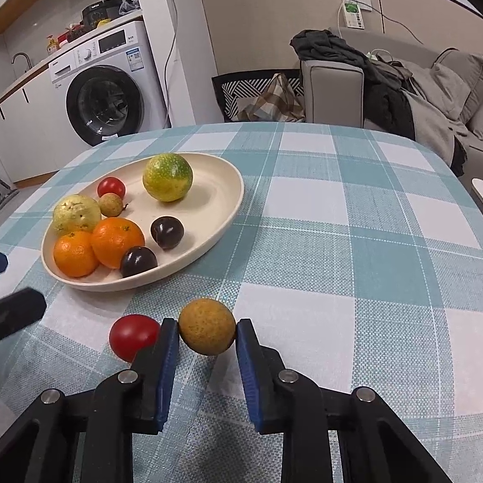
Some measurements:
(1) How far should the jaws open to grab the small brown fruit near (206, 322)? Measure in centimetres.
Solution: Approx. 2.7cm.
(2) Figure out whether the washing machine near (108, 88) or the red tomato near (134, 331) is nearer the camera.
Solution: The red tomato.
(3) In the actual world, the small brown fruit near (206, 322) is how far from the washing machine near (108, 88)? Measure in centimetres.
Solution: Approx. 159.8cm.
